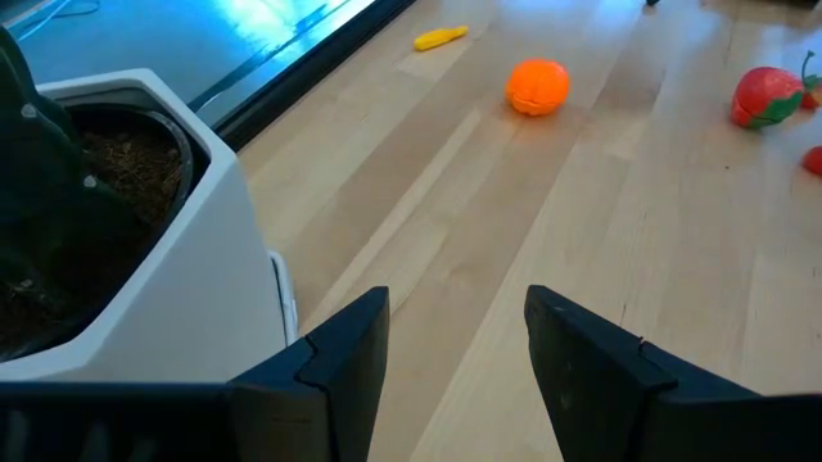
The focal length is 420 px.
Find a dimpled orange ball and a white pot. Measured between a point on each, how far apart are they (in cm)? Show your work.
Dimpled orange ball: at (537, 89), depth ≈ 34.8 cm
White pot: at (198, 316), depth ≈ 14.4 cm
Difference in the image plane ≈ 23.4 cm
Depth difference = 34.8 − 14.4 = 20.4 cm
Total distance = √(difference in the image plane² + depth difference²) = √(23.4² + 20.4²) = 31.0 cm
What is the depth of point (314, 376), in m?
0.061
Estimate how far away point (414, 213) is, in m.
0.303
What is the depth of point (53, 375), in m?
0.101
